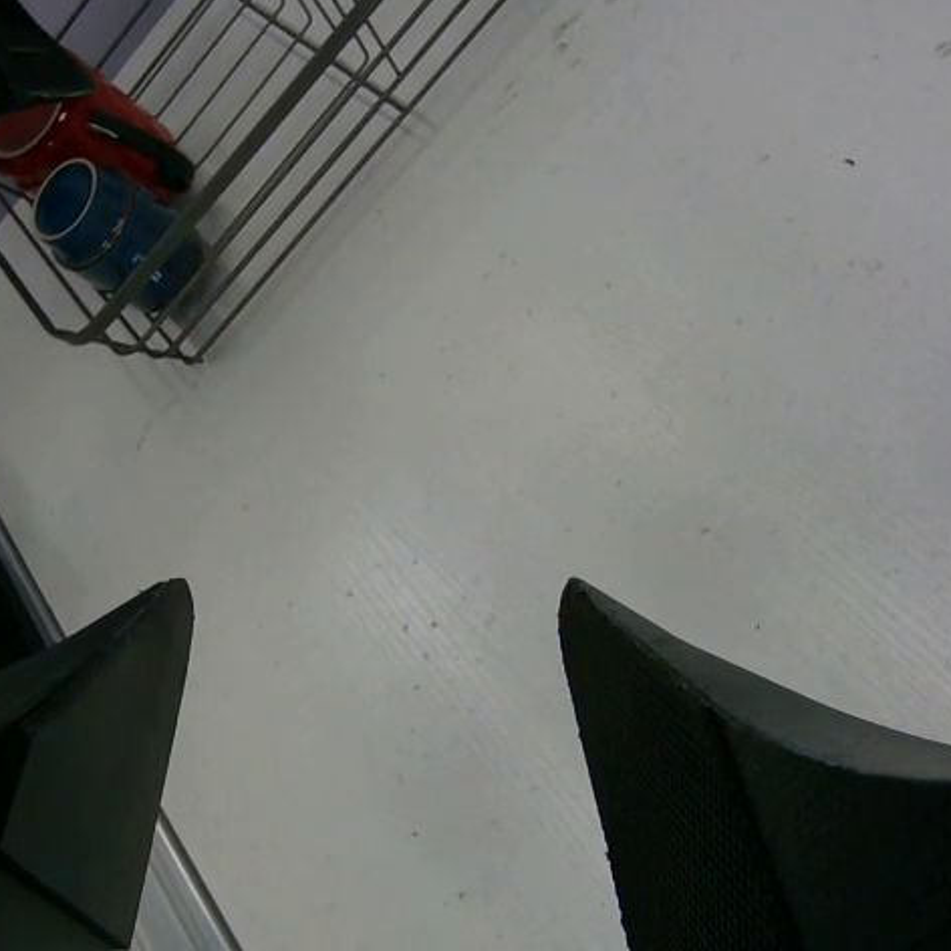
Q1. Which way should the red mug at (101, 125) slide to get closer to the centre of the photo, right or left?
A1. right

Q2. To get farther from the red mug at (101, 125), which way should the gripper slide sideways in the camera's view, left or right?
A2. right

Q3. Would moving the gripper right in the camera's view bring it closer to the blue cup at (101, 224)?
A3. no

